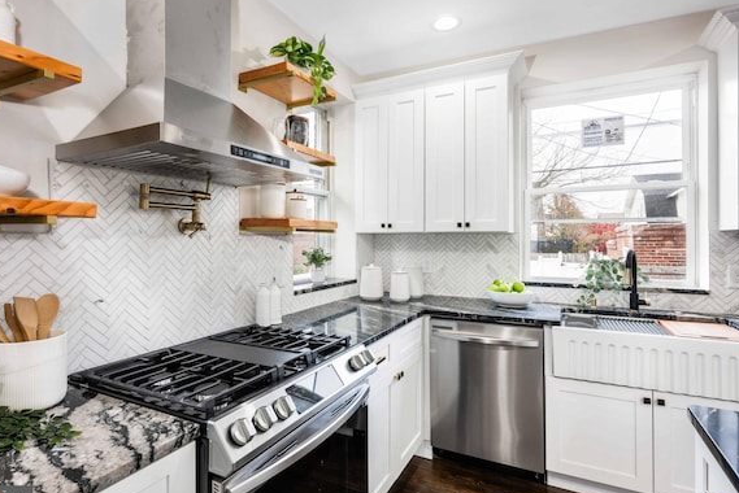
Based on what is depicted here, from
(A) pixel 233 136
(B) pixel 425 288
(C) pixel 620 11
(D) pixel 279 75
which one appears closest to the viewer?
(A) pixel 233 136

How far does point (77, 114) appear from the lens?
137 centimetres

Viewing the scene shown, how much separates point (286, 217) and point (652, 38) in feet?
8.32

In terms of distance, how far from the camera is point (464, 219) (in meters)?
2.82

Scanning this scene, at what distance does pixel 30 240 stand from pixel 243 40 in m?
1.41

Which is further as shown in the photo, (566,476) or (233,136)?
(566,476)

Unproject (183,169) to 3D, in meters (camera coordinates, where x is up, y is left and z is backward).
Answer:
(0.30, 0.73, -1.59)

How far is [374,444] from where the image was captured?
1.94 metres

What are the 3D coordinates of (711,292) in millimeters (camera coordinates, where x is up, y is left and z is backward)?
(-269, -2006, -2475)

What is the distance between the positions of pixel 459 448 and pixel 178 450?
6.33ft

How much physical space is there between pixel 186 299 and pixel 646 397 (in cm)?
225

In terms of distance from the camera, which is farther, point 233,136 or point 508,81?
point 508,81

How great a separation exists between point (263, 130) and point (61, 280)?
0.90 m

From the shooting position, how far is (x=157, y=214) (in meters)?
1.66

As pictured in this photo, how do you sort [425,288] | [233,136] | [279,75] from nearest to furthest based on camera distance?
[233,136]
[279,75]
[425,288]

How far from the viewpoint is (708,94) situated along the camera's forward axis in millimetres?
2438

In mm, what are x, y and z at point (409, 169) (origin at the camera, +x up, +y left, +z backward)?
(563, -291, -2980)

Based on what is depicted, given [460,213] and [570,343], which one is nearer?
[570,343]

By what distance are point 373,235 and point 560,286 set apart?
145 cm

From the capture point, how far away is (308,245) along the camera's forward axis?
297 centimetres

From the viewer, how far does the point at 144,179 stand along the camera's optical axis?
1617mm

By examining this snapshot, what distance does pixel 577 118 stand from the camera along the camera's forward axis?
292 cm

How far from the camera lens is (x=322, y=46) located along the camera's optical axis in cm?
216
